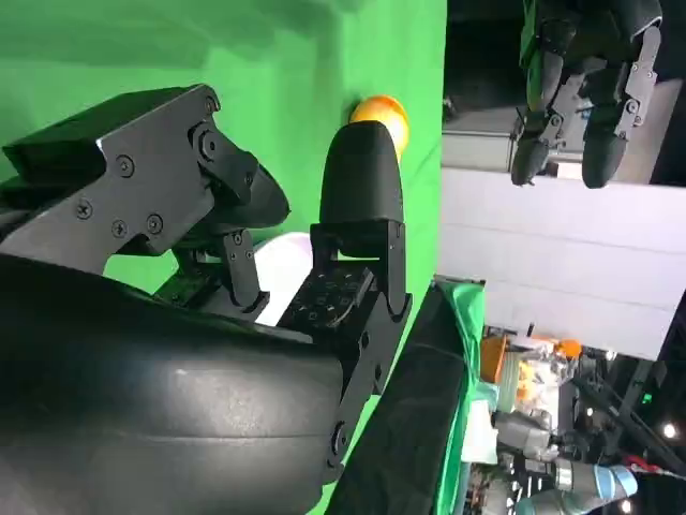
Q: closer one? the orange bread @ (383, 113) / the plate @ (281, 274)
A: Between the orange bread @ (383, 113) and the plate @ (281, 274), the one closer to the camera is the plate.
Q: closer one? point (161, 269) / point (345, 145)
A: Of point (161, 269) and point (345, 145), the camera is closer to point (345, 145).
Q: At what distance from the camera does point (560, 107) appear? Give it in m.
A: The camera sees point (560, 107) at a depth of 0.285 meters.
Q: Measure how far point (85, 192) and the plate @ (281, 274) are from each other. Give it in m.
A: Going straight from point (85, 192) to the plate @ (281, 274) covers 0.250 meters.
Q: Quick sanity check: point (297, 221) more than 0.2 meters out from the camera?
A: Yep
Q: Please tell me the depth of point (328, 223) as seen from the camera. Give it in m.
A: Along the camera's viewing axis, point (328, 223) is 0.125 meters out.
Q: Is point (127, 214) out past 0.04 meters from the camera?
A: Yep
Q: Need depth of point (85, 192) from the camera. Give it in m.
A: The estimated depth of point (85, 192) from the camera is 0.066 meters.
